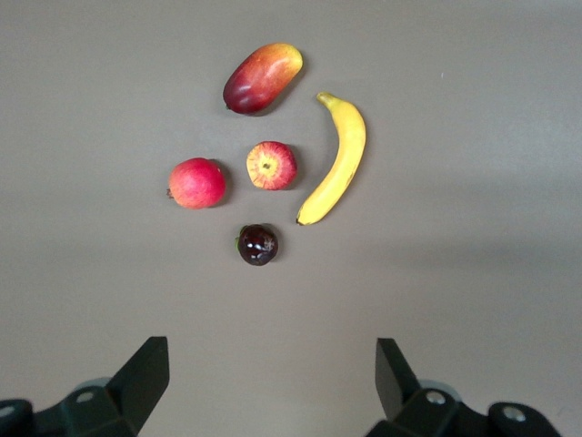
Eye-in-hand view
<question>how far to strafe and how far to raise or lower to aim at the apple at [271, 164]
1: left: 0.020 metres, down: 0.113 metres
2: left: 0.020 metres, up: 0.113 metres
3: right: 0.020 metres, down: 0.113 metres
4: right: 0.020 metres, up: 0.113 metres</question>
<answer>2</answer>
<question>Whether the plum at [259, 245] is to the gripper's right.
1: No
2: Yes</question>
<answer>1</answer>
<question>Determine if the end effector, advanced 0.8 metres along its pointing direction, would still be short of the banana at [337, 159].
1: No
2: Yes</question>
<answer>1</answer>
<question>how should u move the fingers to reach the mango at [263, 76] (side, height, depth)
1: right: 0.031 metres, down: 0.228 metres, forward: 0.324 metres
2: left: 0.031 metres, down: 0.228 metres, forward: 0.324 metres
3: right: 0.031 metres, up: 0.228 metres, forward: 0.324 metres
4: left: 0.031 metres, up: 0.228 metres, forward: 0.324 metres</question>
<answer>4</answer>
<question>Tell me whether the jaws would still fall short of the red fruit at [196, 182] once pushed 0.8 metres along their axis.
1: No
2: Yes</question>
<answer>1</answer>
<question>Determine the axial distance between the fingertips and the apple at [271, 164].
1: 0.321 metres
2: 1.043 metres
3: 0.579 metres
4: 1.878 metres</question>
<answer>1</answer>
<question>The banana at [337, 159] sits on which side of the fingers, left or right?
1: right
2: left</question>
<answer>1</answer>
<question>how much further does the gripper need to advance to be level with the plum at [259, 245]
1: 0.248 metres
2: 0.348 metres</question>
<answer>2</answer>
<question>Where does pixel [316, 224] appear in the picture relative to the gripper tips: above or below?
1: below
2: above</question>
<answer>2</answer>
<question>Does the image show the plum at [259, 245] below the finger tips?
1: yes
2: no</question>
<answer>2</answer>
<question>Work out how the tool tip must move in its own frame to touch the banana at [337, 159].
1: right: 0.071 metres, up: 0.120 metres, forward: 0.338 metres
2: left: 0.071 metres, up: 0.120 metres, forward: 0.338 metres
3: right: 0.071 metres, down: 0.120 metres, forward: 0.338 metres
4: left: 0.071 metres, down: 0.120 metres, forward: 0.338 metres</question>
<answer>1</answer>
